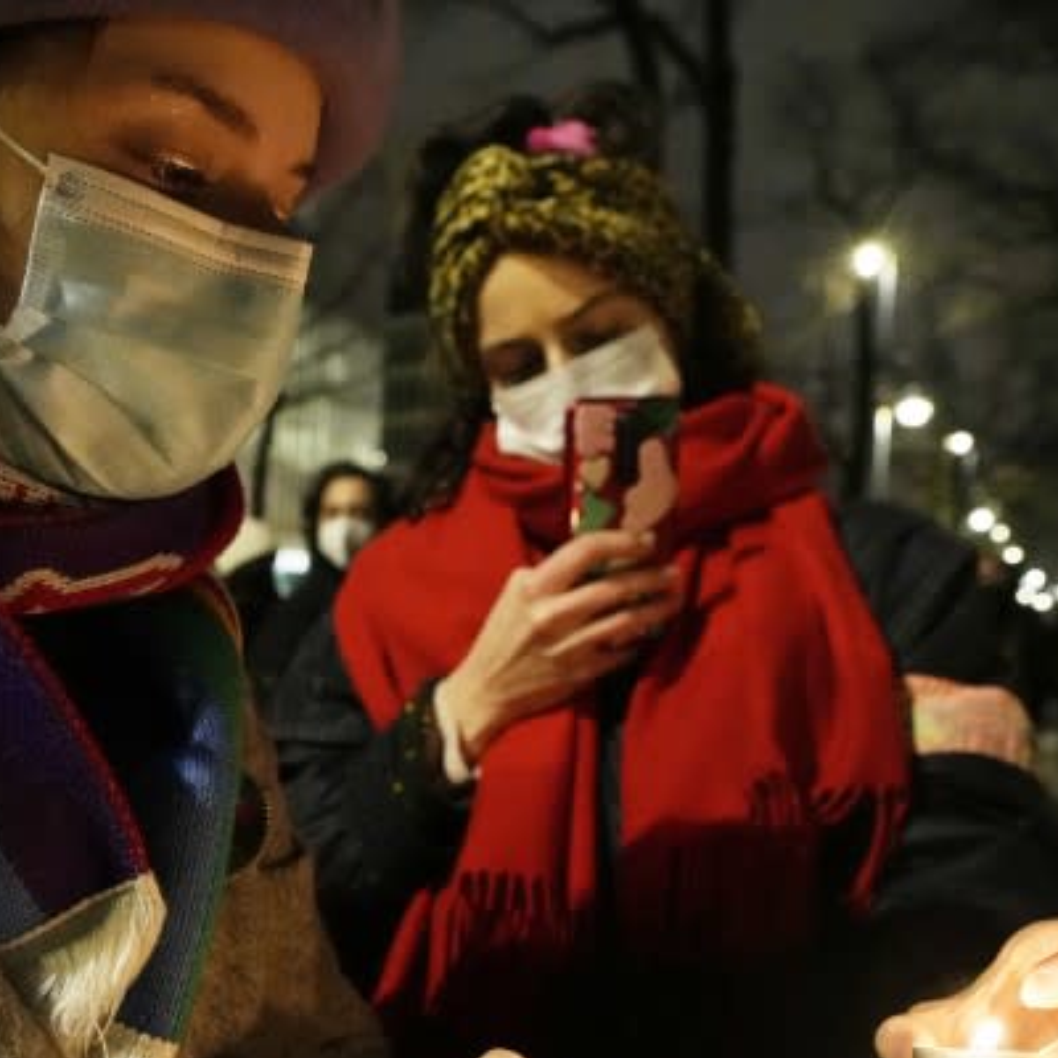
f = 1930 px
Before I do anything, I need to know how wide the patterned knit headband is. Roughly 7.0 inches
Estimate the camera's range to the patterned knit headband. Roughly 48.0 inches
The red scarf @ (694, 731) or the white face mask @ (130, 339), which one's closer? The white face mask
